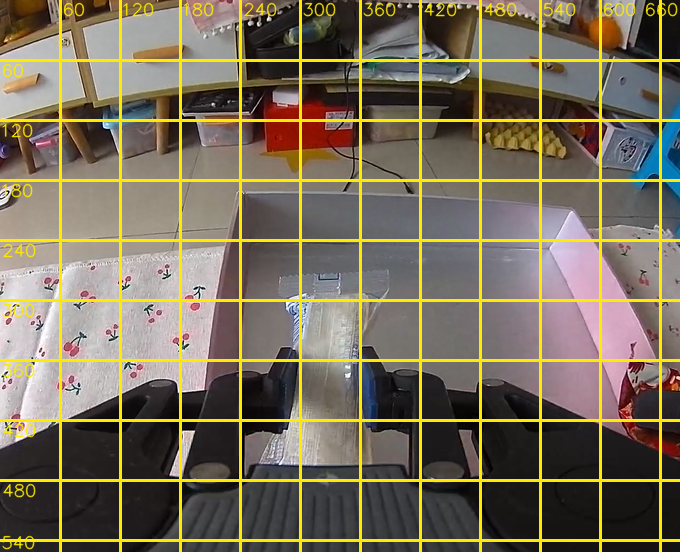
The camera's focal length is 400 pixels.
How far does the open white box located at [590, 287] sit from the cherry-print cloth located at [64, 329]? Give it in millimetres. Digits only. 364
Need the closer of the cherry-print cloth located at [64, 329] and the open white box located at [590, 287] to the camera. cherry-print cloth
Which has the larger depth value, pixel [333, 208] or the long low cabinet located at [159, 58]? long low cabinet located at [159, 58]
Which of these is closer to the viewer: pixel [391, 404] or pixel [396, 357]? pixel [391, 404]
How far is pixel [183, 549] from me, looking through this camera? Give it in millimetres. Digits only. 41
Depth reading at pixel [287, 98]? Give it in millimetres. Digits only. 875
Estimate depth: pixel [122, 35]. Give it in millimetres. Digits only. 653
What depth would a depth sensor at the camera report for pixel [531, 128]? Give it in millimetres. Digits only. 1094
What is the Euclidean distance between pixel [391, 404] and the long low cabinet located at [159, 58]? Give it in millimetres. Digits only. 898
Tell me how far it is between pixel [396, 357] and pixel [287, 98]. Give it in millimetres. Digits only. 818
